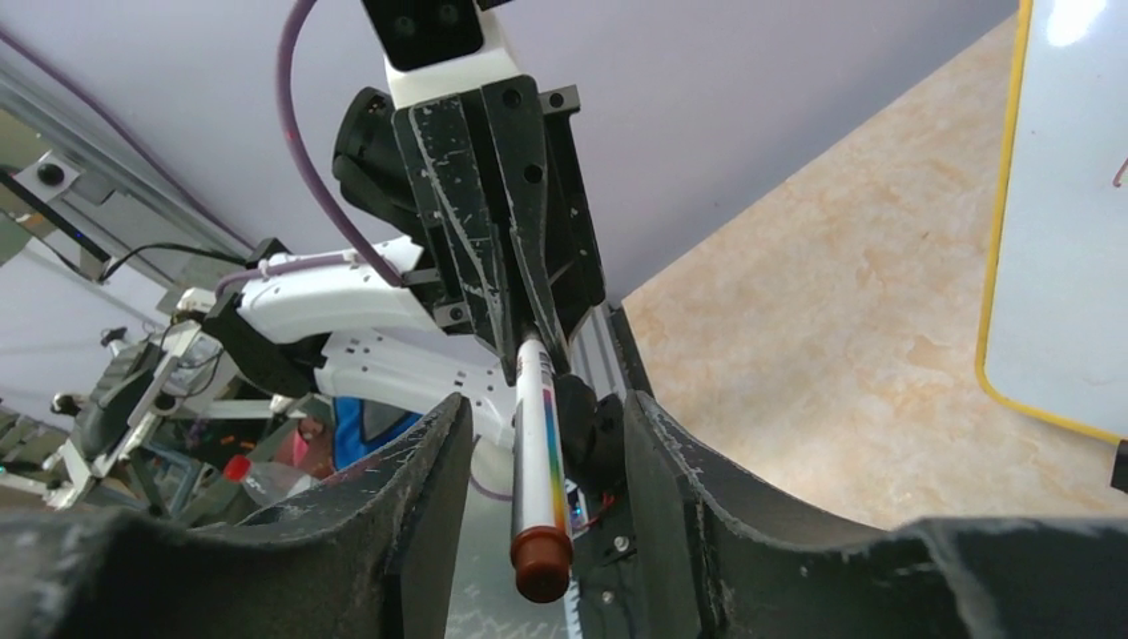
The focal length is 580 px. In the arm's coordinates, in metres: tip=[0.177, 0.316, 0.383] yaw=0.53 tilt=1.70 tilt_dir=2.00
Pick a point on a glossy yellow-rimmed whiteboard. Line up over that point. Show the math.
Glossy yellow-rimmed whiteboard: pixel (1051, 362)
Where the gripper would land: (549, 402)
Gap right in the image ≈ 0.165 m
Gap up in the image ≈ 0.156 m
Image right, in the arm's axes = (cos(yaw), sin(yaw)) = (cos(0.53), sin(0.53)) = (0.863, 0.506)
Image up, in the arm's axes = (-sin(yaw), cos(yaw)) = (-0.506, 0.863)
Move = gap right × image right + gap up × image up = 0.165 × (0.863, 0.506) + 0.156 × (-0.506, 0.863) = (0.063, 0.218) m
Target = tip + move = (0.177, 0.316) + (0.063, 0.218) = (0.240, 0.534) m
Distance to move = √(0.063² + 0.218²) = 0.227 m
Lined up before the move (within 0.02 m)? 0.227 ≥ 0.02, so no
